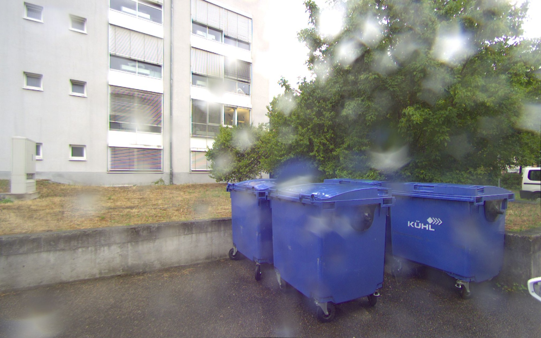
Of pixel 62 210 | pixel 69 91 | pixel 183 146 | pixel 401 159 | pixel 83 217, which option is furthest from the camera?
pixel 183 146

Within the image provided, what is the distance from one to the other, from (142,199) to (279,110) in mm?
5238

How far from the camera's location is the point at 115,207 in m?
5.90

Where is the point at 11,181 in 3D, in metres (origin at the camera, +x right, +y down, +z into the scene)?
(-7.23, 0.29, 7.69)

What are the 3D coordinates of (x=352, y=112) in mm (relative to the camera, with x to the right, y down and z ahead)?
(2122, -1499, 7369)

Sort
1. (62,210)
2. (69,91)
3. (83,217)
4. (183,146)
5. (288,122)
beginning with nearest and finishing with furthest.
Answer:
1. (83,217)
2. (62,210)
3. (288,122)
4. (69,91)
5. (183,146)

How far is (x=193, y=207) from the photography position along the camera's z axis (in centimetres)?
604

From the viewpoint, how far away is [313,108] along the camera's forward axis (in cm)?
850

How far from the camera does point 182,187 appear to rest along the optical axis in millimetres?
12156

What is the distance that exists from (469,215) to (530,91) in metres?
7.22

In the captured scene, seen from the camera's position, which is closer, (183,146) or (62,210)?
(62,210)

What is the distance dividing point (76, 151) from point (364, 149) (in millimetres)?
13765

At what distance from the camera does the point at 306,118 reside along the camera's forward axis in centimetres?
882

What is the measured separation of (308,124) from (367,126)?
6.04ft

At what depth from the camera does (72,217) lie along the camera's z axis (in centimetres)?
479

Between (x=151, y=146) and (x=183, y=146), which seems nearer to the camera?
(x=151, y=146)

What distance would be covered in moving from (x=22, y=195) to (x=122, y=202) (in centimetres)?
336

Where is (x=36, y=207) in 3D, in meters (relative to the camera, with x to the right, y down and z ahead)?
(-5.14, 0.76, 6.04)

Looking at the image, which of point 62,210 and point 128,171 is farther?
point 128,171

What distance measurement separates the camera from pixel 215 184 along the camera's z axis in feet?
42.6

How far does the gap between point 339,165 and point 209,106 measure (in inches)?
466

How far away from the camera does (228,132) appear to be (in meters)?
13.9

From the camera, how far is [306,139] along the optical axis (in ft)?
30.4
